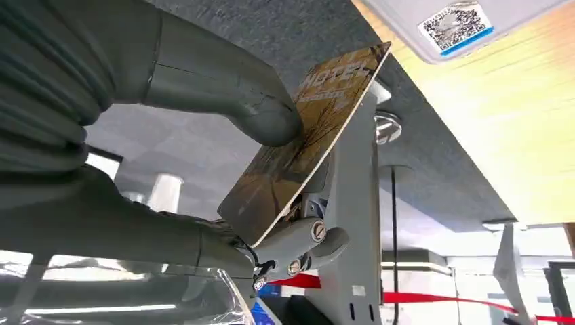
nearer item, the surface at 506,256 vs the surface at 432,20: The surface at 432,20.
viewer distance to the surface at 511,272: 2.78m.
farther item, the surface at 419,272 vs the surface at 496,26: The surface at 419,272.
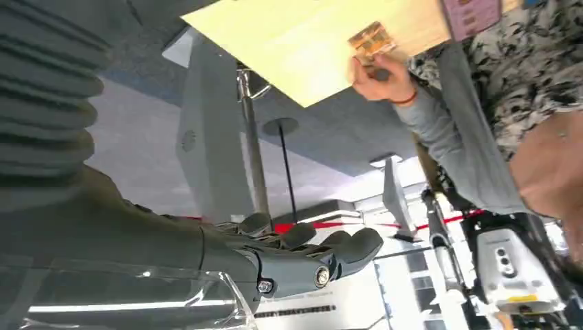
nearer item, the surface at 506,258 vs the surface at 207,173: The surface at 207,173.
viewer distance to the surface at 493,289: 1.42m.
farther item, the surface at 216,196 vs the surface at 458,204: The surface at 458,204.
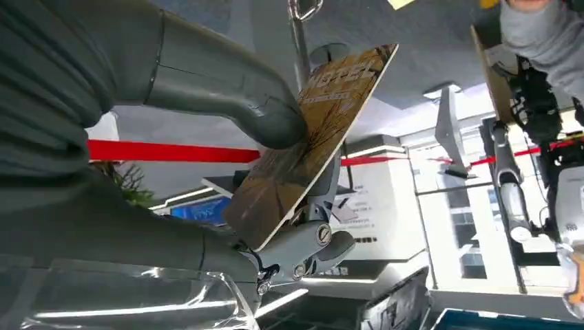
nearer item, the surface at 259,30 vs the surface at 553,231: The surface at 259,30.
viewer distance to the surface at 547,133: 1.37m.
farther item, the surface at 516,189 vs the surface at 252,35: The surface at 516,189.
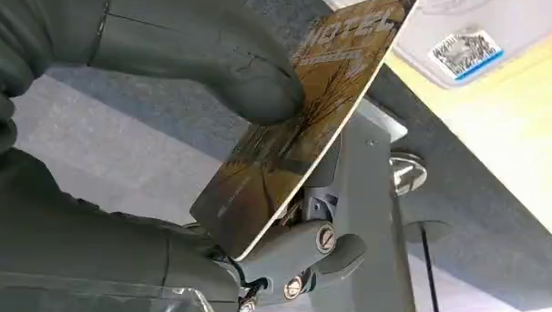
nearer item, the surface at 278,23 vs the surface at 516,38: The surface at 516,38.
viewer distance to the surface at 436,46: 0.16m.
